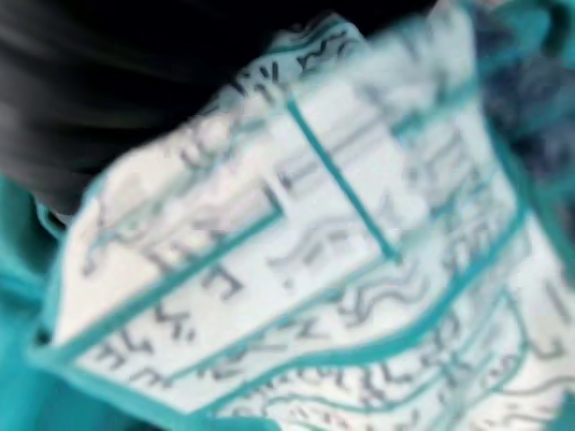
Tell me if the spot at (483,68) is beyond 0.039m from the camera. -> yes
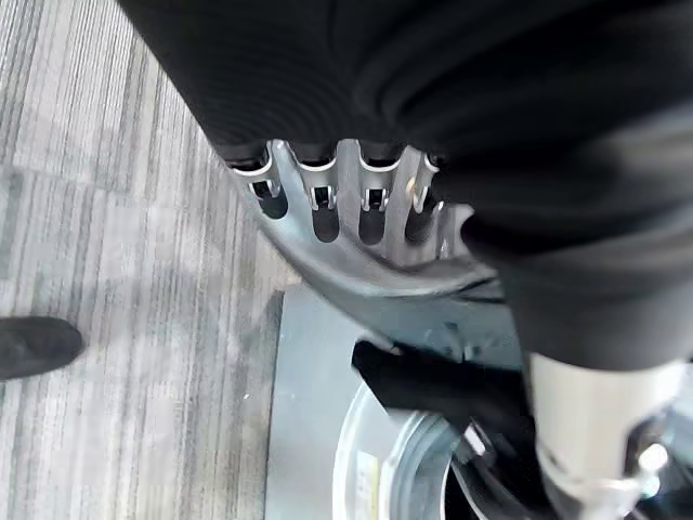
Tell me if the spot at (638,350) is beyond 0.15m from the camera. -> no
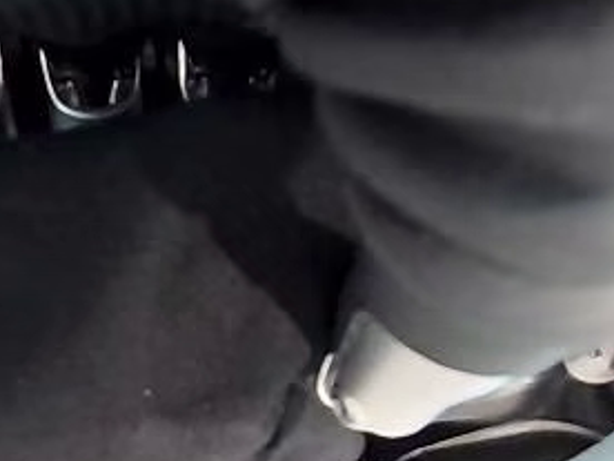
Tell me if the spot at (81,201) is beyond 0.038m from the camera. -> yes
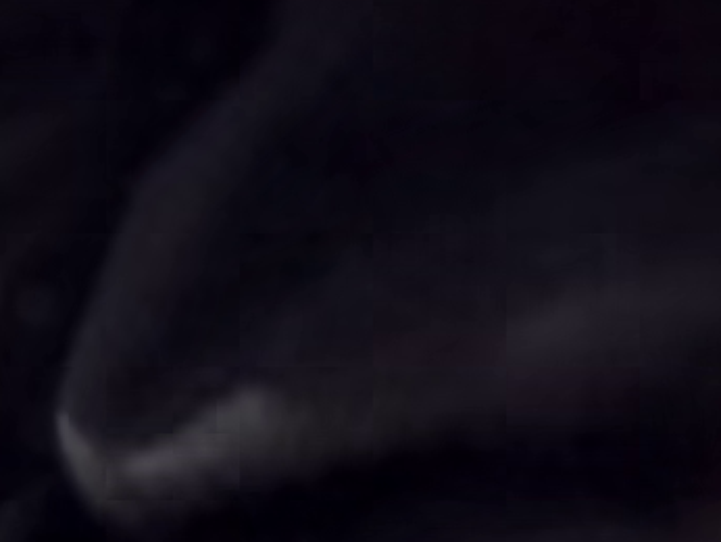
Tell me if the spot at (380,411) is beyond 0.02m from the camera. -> yes
